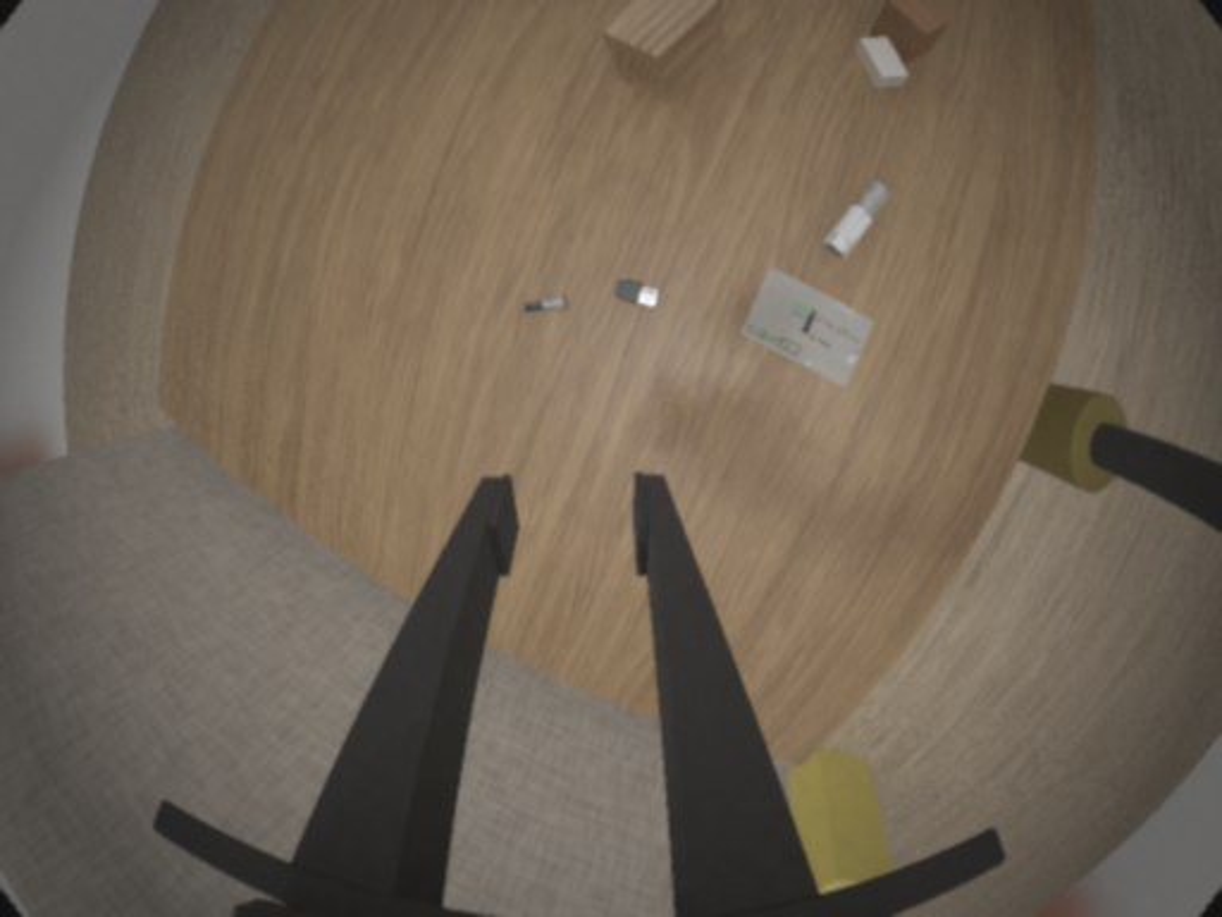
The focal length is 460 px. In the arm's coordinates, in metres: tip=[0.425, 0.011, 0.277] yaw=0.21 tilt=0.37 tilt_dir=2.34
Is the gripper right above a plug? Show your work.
Plug: at (636, 292)
Spot straight below the gripper: (662, 397)
Offset right in the picture ≈ -0.017 m
Offset up in the picture ≈ 0.075 m
Picture right, in the arm's axes = (cos(yaw), sin(yaw)) = (cos(0.21), sin(0.21)) = (0.978, 0.208)
Picture up, in the arm's axes = (-sin(yaw), cos(yaw)) = (-0.208, 0.978)
Move = offset right × picture right + offset up × picture up = -0.017 × (0.978, 0.208) + 0.075 × (-0.208, 0.978) = (-0.032, 0.070) m
Goal = tip + move = (0.425, 0.011) + (-0.032, 0.070) = (0.393, 0.081) m
Distance to move = √((-0.032)² + 0.070²) = 0.077 m
Lined up (within 0.02 m)? 0.077 ≥ 0.02, so no
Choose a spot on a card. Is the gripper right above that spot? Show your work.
Card: at (807, 325)
Spot straight below the gripper: (662, 397)
Offset right in the picture ≈ 0.106 m
Offset up in the picture ≈ 0.054 m
Picture right, in the arm's axes = (cos(yaw), sin(yaw)) = (cos(0.21), sin(0.21)) = (0.978, 0.208)
Picture up, in the arm's axes = (-sin(yaw), cos(yaw)) = (-0.208, 0.978)
Move = offset right × picture right + offset up × picture up = 0.106 × (0.978, 0.208) + 0.054 × (-0.208, 0.978) = (0.092, 0.075) m
Goal = tip + move = (0.425, 0.011) + (0.092, 0.075) = (0.517, 0.086) m
Distance to move = √(0.092² + 0.075²) = 0.119 m
Lined up (within 0.02 m)? 0.119 ≥ 0.02, so no
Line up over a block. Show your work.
Block: at (881, 63)
Spot straight below the gripper: (662, 397)
Offset right in the picture ≈ 0.180 m
Offset up in the picture ≈ 0.273 m
Picture right, in the arm's axes = (cos(yaw), sin(yaw)) = (cos(0.21), sin(0.21)) = (0.978, 0.208)
Picture up, in the arm's axes = (-sin(yaw), cos(yaw)) = (-0.208, 0.978)
Move = offset right × picture right + offset up × picture up = 0.180 × (0.978, 0.208) + 0.273 × (-0.208, 0.978) = (0.119, 0.304) m
Goal = tip + move = (0.425, 0.011) + (0.119, 0.304) = (0.544, 0.315) m
Distance to move = √(0.119² + 0.304²) = 0.326 m
Already lined up (within 0.02 m)? 0.326 ≥ 0.02, so no
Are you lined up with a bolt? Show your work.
Bolt: at (547, 304)
Spot straight below the gripper: (662, 397)
Offset right in the picture ≈ -0.082 m
Offset up in the picture ≈ 0.070 m
Picture right, in the arm's axes = (cos(yaw), sin(yaw)) = (cos(0.21), sin(0.21)) = (0.978, 0.208)
Picture up, in the arm's axes = (-sin(yaw), cos(yaw)) = (-0.208, 0.978)
Move = offset right × picture right + offset up × picture up = -0.082 × (0.978, 0.208) + 0.070 × (-0.208, 0.978) = (-0.095, 0.051) m
Goal = tip + move = (0.425, 0.011) + (-0.095, 0.051) = (0.330, 0.062) m
Distance to move = √((-0.095)² + 0.051²) = 0.108 m
Lined up (within 0.02 m)? 0.108 ≥ 0.02, so no
